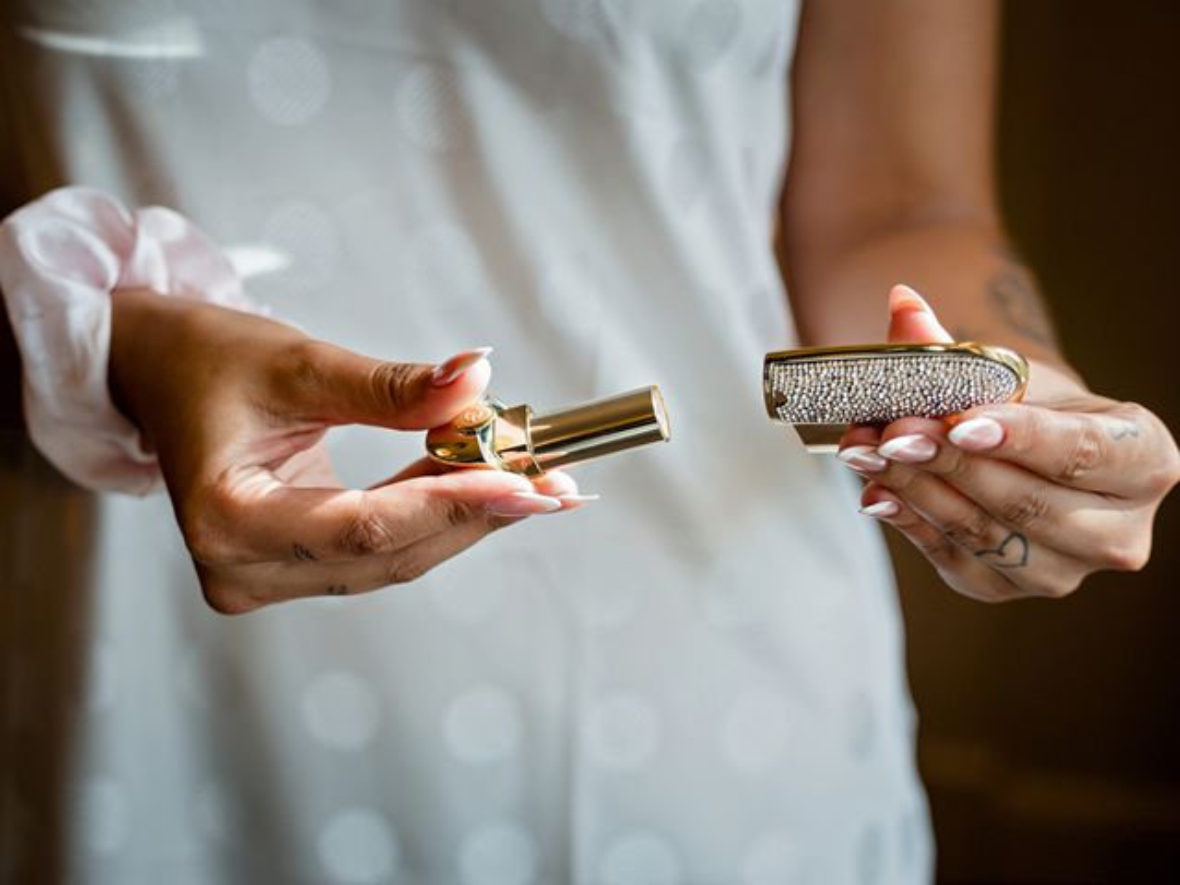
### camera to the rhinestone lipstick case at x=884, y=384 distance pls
approximately 46.8 centimetres

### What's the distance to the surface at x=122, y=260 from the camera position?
approximately 59.5 centimetres

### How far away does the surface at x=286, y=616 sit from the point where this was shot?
approximately 67.7 centimetres

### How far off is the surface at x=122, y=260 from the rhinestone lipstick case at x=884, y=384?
approximately 28.8 centimetres

